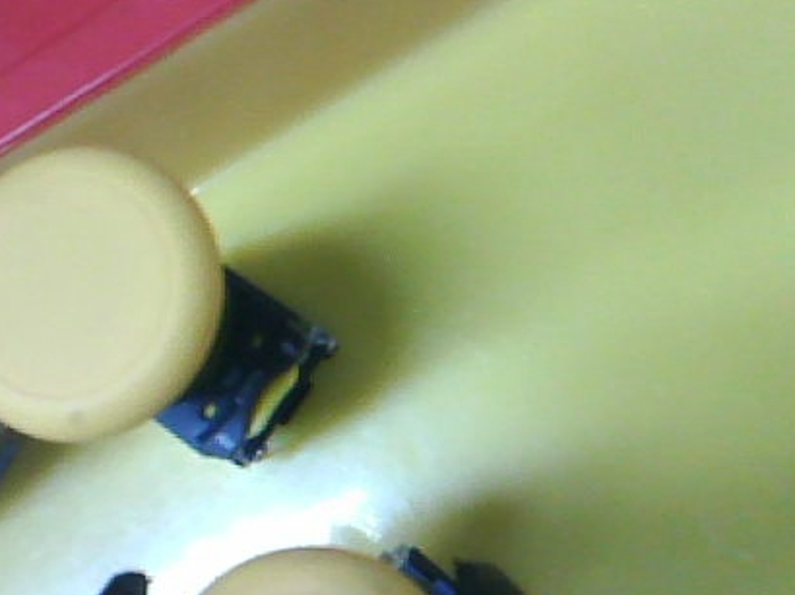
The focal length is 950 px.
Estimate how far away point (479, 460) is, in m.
0.18
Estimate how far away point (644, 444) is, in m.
0.18
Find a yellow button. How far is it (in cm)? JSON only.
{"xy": [82, 274], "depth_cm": 12.1}
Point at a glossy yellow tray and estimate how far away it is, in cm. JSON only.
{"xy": [586, 190], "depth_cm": 18.6}
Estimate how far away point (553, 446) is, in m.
0.18
